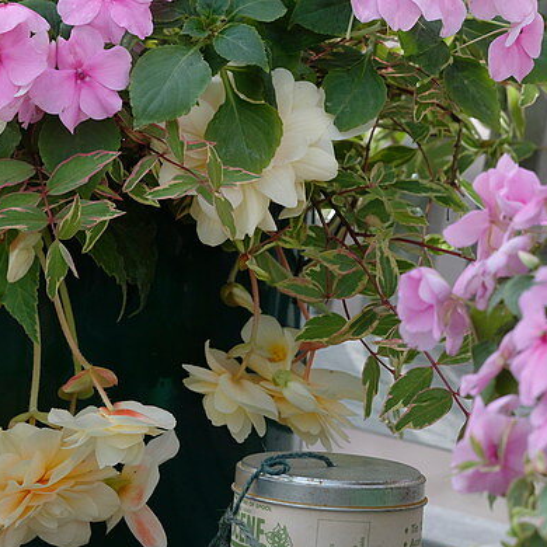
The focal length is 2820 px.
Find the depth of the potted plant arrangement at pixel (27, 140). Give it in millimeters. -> 1384 millimeters from the camera.
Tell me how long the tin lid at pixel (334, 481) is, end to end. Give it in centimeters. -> I make the tin lid at pixel (334, 481) about 8.7 centimeters.
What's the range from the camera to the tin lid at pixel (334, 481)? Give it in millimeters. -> 1321 millimeters.
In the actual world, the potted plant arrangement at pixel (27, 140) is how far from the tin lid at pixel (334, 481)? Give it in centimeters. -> The distance is about 22.4 centimeters.
